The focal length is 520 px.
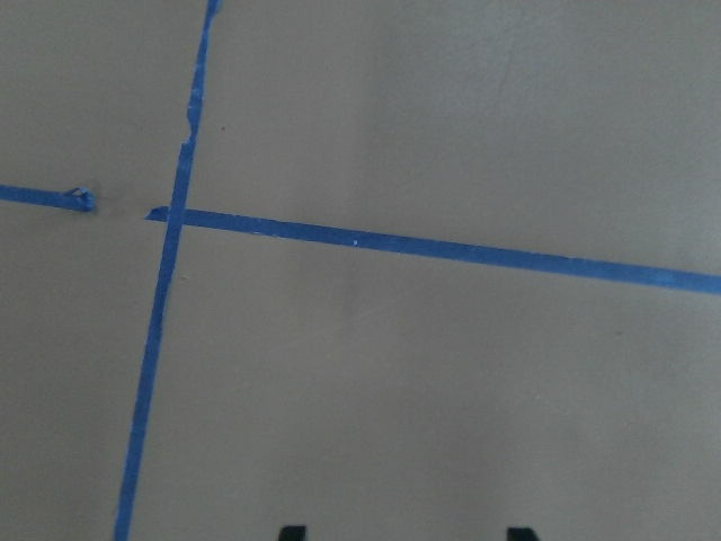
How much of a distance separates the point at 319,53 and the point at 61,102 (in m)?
0.171

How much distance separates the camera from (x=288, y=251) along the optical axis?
1.004 feet

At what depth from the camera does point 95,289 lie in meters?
0.320

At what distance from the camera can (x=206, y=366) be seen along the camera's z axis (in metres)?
0.306

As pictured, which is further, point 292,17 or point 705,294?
point 292,17

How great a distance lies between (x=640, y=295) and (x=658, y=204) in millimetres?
50

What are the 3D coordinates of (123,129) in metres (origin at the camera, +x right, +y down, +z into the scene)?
(-0.150, -0.088, 0.328)

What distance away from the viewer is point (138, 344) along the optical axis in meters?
0.313

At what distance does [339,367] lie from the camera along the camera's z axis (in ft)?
0.970

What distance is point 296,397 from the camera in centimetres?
29.8

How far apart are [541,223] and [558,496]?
14.6cm

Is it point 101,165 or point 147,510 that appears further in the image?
point 101,165

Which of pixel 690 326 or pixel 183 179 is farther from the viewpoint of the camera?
pixel 183 179

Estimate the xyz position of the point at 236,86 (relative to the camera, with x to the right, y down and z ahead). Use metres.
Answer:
(-0.077, -0.112, 0.320)

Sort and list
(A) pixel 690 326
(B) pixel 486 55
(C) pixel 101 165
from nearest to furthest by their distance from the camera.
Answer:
(A) pixel 690 326 → (B) pixel 486 55 → (C) pixel 101 165

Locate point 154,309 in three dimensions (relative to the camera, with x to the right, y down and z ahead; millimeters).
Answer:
(-125, 24, 314)

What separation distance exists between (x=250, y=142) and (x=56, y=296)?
0.154m

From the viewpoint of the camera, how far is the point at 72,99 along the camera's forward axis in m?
0.334

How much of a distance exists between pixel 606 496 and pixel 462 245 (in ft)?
0.498

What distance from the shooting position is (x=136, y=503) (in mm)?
305

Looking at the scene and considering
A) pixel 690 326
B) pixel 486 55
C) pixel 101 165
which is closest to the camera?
pixel 690 326

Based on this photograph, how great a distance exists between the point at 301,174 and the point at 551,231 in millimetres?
146

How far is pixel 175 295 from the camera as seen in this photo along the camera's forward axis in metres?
0.313
